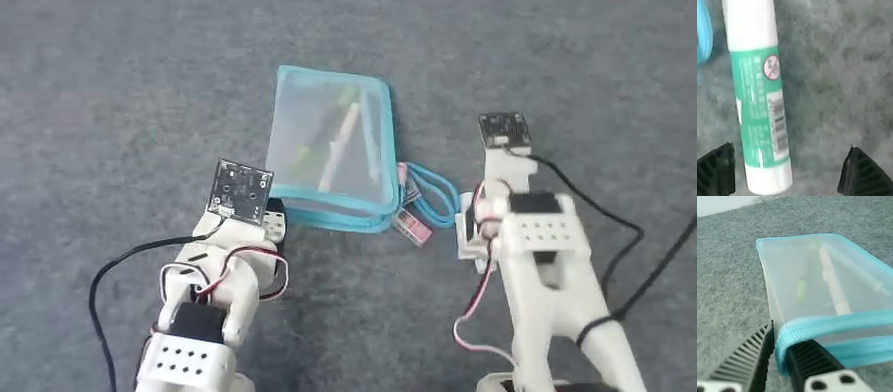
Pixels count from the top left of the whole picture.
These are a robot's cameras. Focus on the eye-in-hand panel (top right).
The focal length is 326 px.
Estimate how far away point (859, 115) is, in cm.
15.0
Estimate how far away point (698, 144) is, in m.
0.155
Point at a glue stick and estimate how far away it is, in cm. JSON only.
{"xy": [759, 104], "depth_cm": 13.4}
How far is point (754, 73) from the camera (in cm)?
13.0
